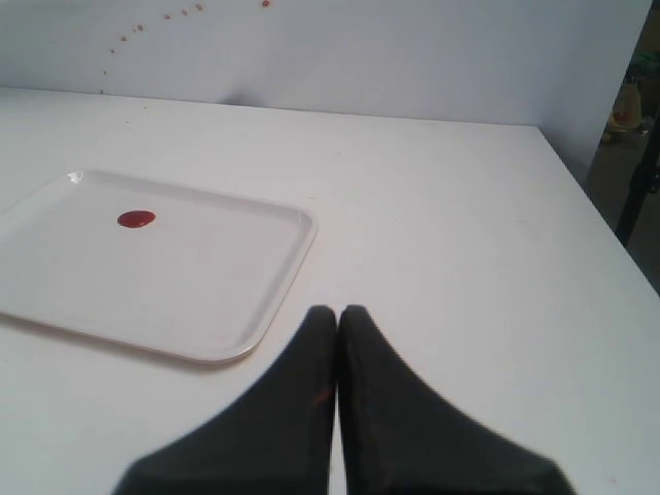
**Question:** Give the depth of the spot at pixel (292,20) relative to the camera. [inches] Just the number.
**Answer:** 25.1

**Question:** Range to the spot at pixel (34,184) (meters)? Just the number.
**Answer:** 0.502

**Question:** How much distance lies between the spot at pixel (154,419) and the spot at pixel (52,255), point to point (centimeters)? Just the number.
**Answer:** 18.7

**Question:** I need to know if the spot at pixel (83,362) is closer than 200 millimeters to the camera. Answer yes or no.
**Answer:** no

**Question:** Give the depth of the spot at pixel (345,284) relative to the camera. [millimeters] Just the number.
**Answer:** 404

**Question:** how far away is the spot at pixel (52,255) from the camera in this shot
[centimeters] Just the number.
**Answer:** 40.7

